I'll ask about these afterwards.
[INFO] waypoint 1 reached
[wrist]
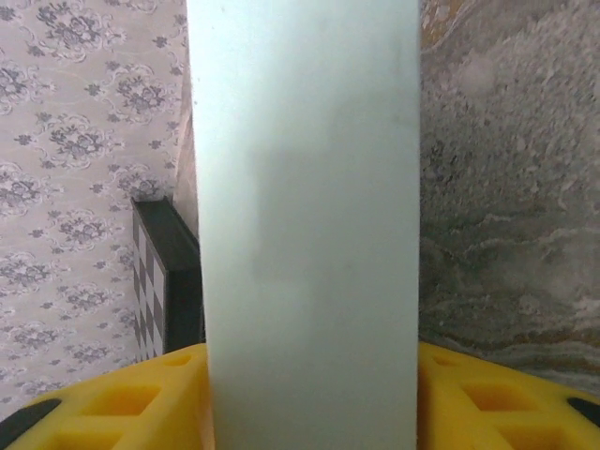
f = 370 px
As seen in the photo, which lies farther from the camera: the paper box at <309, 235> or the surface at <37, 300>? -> The surface at <37, 300>.
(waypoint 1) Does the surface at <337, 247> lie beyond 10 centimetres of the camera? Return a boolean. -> False
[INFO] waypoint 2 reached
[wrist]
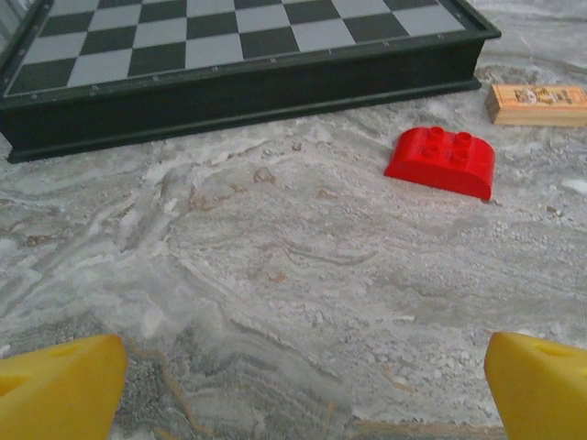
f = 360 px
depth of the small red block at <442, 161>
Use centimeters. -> About 20.9 centimetres.
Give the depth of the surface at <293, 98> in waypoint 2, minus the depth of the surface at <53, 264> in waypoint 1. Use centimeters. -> -19.3 centimetres.
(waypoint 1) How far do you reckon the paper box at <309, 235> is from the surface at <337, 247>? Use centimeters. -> About 0.5 centimetres.
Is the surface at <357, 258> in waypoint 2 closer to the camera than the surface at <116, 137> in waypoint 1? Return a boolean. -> True
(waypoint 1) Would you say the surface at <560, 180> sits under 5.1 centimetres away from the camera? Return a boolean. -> False
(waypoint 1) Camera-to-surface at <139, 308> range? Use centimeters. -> About 50.0 centimetres.
